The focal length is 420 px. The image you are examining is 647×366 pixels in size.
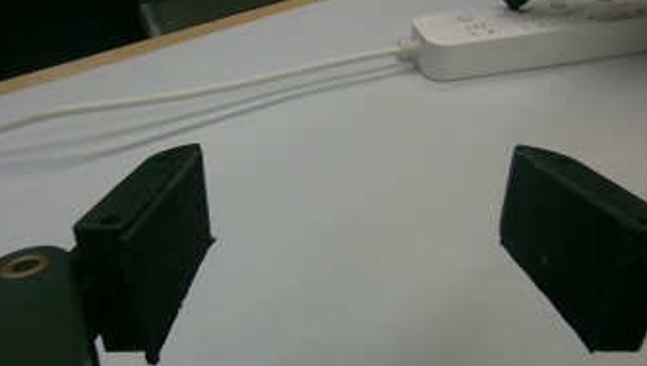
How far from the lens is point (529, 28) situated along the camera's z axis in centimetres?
33.2

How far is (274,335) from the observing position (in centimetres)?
18.0

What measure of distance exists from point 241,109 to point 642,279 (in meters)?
0.299

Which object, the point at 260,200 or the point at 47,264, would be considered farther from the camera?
the point at 260,200

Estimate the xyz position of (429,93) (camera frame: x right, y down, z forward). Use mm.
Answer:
(83, -70, 330)

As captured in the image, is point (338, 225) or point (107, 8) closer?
point (338, 225)

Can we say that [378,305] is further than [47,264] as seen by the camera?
Yes

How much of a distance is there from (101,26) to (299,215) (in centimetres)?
182.9

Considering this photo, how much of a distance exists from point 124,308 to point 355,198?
7.03 inches

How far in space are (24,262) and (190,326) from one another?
5.03 inches

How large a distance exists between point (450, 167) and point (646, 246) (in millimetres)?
189

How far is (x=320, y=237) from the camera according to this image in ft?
0.732

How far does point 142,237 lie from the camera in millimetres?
75

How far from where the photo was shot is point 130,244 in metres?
0.072

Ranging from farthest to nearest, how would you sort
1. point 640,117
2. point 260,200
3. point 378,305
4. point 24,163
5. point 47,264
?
point 24,163 > point 640,117 > point 260,200 > point 378,305 > point 47,264

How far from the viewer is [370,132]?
0.296m

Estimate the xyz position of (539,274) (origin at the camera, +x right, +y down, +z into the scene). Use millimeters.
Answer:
(50, 21, 96)

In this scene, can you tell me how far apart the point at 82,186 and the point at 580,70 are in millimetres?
383

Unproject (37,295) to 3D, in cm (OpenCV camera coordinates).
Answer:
(-4.3, 1.7, 6.3)

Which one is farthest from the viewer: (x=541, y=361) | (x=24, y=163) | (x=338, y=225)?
(x=24, y=163)

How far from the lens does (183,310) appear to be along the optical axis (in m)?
0.195

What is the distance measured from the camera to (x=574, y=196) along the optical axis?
0.276ft

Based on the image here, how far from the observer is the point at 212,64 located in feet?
1.338
